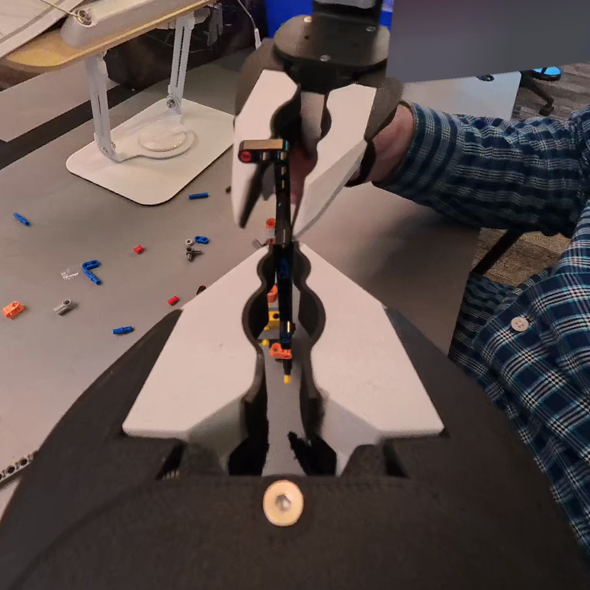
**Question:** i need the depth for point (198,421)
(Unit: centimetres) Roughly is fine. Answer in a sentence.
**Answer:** In camera coordinates, point (198,421) has a depth of 7 centimetres.

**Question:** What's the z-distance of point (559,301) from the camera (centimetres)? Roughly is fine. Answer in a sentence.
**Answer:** Point (559,301) lies at roughly 21 centimetres from the camera.

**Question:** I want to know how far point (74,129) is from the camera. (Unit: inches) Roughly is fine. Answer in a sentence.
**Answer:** The estimated depth of point (74,129) from the camera is 18 inches.

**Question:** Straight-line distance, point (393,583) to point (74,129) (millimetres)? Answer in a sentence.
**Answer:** The distance separating point (393,583) and point (74,129) is roughly 607 millimetres.

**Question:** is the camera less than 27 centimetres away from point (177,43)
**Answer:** No.

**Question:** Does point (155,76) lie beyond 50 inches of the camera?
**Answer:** No.

